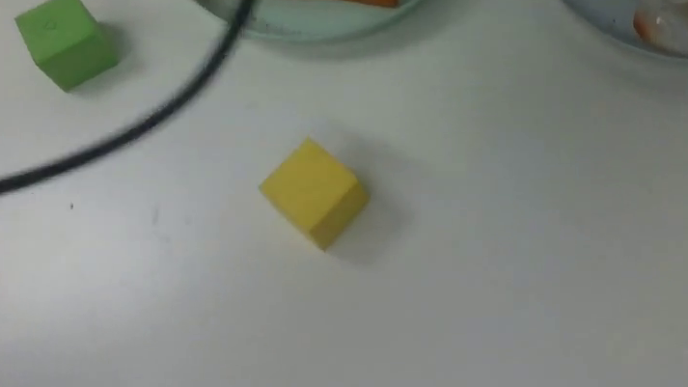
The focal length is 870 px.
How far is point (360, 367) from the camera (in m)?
0.41
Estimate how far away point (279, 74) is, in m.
0.49
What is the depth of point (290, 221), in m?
0.43
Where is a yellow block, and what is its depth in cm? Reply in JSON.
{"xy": [313, 190], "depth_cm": 41.6}
